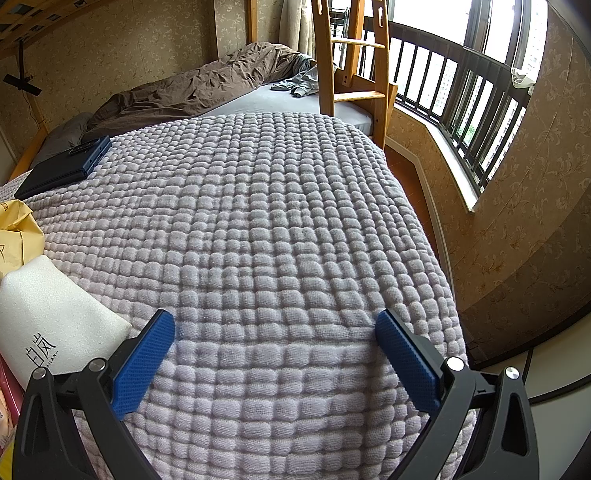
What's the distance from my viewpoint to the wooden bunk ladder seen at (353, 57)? Depth: 101.6 cm.
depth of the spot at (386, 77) I'd say 93.4 cm.
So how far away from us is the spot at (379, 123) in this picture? It's roughly 113.1 cm from the lens.
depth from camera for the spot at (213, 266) Maybe 13.5 cm.
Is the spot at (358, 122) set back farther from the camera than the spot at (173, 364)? yes
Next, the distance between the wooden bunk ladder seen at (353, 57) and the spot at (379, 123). The distance is about 40.3 cm.
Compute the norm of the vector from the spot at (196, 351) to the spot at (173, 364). 1.4 cm or so.
